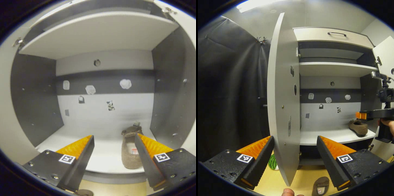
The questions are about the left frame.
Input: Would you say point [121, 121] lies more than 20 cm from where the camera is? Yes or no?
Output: Yes.
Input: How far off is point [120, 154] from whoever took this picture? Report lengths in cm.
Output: 22.8
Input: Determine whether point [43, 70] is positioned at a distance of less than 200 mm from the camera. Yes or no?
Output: No.
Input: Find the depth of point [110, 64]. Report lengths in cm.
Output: 35.2
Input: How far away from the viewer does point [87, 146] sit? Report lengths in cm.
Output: 10.7
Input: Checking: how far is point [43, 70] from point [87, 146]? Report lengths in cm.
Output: 40.2
